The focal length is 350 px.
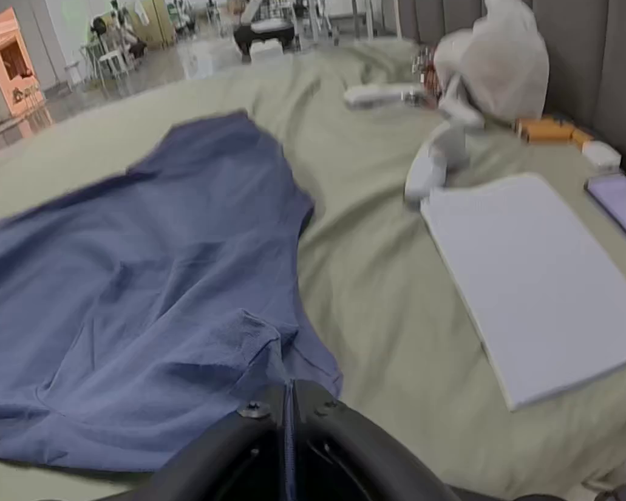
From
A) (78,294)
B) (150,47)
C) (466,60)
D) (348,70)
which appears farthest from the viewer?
(150,47)

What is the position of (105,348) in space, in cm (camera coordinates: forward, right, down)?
(24.4, -16.9, 8.3)

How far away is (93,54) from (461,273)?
7.067 meters

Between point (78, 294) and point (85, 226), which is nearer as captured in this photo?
point (78, 294)

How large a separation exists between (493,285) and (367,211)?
144mm

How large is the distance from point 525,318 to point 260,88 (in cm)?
70.4

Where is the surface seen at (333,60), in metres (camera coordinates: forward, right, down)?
(0.810, 0.059, -0.493)

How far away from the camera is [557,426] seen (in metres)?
0.160

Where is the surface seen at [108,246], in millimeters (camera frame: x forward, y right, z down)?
(341, -228, -3)

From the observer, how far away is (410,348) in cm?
22.2

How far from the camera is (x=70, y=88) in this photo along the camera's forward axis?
16.645 ft

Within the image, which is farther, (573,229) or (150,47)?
(150,47)

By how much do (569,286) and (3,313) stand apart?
0.559 metres

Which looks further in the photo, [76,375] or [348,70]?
[348,70]

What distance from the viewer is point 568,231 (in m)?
0.261

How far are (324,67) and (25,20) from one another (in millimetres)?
7628

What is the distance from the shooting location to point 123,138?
636 mm

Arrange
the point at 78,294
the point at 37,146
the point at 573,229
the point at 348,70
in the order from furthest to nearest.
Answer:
the point at 37,146 → the point at 348,70 → the point at 78,294 → the point at 573,229

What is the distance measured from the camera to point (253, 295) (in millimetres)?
262

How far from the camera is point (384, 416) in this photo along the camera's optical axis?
7.43 inches

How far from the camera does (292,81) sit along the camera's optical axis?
0.714m

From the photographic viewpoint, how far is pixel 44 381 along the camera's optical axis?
0.223 meters

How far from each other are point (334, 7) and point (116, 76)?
3.546m
